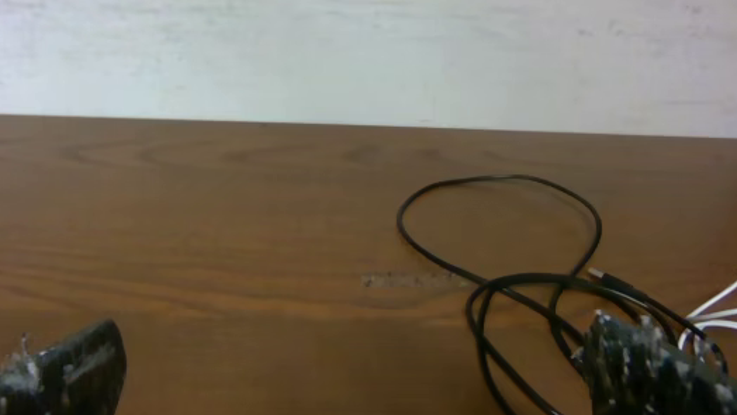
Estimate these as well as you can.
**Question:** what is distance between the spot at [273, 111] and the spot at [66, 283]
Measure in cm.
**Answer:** approximately 33.2 cm

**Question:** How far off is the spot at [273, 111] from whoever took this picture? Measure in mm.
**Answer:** approximately 589 mm

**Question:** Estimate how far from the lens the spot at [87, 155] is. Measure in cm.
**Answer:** approximately 50.0 cm

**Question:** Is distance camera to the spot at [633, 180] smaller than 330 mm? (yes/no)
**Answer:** no

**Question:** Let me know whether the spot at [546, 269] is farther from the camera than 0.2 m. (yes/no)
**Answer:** yes

